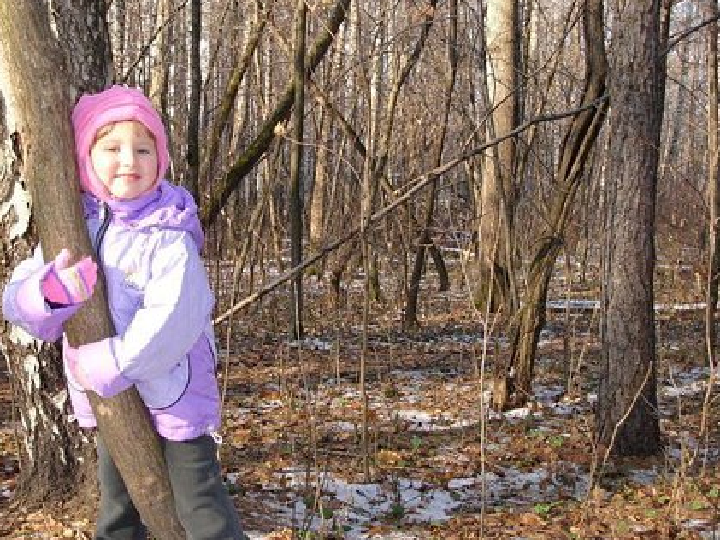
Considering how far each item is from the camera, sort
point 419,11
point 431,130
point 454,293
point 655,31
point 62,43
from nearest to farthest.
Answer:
point 62,43
point 655,31
point 419,11
point 431,130
point 454,293

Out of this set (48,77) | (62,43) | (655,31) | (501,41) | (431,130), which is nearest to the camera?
(48,77)

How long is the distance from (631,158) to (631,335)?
3.22ft

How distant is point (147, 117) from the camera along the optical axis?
219 cm

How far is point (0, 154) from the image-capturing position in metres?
2.90

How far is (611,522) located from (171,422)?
2.64 meters

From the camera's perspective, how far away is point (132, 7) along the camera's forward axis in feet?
72.3

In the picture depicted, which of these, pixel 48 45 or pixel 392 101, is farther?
pixel 392 101

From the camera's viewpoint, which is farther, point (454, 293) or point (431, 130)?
point (454, 293)

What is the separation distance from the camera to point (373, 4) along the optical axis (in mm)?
21671

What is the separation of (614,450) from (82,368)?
3.73 metres

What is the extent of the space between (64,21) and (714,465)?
4.21 meters

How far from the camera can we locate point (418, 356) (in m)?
8.37

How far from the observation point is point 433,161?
30.8 ft

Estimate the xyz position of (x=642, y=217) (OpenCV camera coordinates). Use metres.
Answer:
(1.54, -0.29, 4.77)

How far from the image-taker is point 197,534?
2.27 meters

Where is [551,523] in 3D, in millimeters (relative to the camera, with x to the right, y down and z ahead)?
(891, 1185, 4100)

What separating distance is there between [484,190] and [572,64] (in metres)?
16.9

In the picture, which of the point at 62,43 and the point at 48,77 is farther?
the point at 62,43

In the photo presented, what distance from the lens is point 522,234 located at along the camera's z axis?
22.0 feet

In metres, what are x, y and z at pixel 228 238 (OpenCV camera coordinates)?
(-1.96, -0.47, 12.66)

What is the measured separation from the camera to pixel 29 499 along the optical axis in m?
3.24

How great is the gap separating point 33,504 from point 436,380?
14.5 feet
